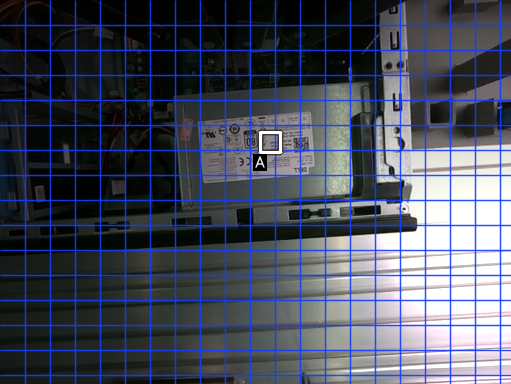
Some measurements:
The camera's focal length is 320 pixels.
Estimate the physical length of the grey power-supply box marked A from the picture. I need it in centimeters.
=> 11.8 centimetres
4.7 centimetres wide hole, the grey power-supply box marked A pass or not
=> no
